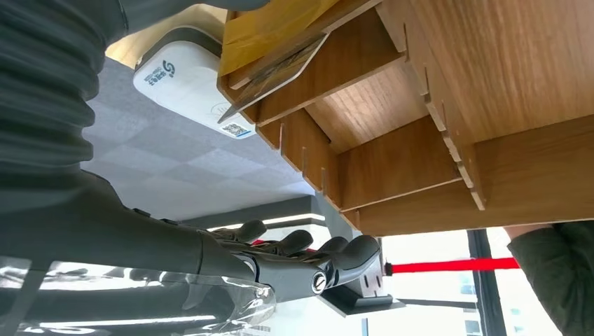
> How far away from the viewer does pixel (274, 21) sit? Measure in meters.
0.159
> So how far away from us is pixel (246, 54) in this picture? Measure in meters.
0.169
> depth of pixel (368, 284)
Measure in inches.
48.3
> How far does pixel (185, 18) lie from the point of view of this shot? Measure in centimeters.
21.0
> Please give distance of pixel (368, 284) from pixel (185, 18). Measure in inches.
48.1
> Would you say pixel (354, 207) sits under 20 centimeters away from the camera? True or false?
False
